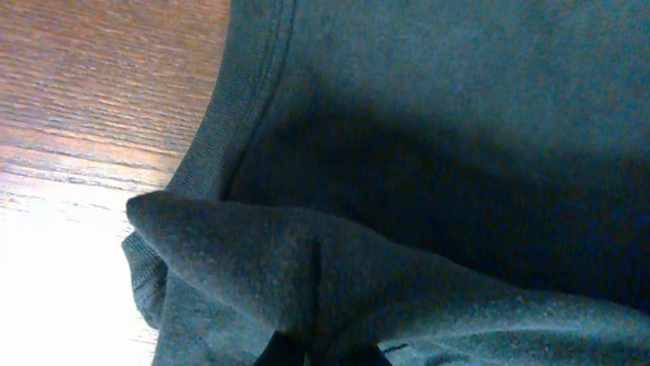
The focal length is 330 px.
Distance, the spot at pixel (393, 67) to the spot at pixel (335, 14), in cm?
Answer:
Approximately 3.1 centimetres.
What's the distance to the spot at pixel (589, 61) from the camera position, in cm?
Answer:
Approximately 13.6 centimetres.
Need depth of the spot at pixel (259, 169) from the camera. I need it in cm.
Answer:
Approximately 13.9 centimetres.
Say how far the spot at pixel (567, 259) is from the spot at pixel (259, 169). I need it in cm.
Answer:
Approximately 14.5 centimetres.
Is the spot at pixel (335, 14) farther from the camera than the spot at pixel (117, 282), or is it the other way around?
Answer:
The spot at pixel (117, 282).
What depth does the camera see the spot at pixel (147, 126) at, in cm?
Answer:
Approximately 13.8 centimetres.
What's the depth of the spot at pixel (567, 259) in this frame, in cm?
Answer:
Approximately 14.9 centimetres.
